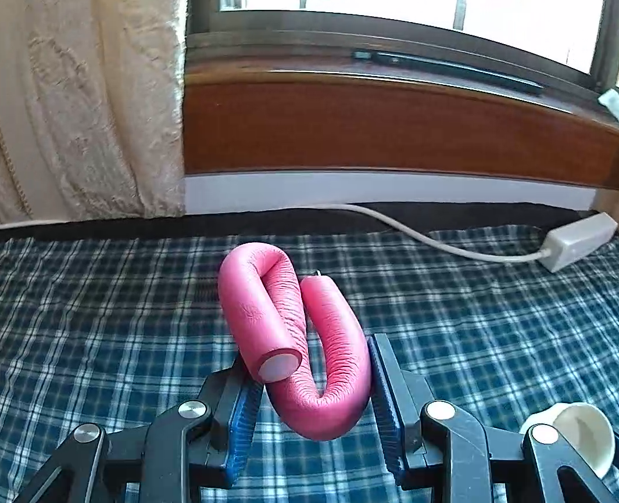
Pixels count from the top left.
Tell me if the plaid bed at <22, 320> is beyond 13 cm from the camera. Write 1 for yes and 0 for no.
1
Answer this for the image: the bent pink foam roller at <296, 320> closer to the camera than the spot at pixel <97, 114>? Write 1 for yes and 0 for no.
1
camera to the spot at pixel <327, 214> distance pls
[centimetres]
41.6 cm
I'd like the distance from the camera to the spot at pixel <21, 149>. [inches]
11.1 in
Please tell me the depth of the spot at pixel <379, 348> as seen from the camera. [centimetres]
10.9 cm
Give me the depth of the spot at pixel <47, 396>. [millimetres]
208 mm
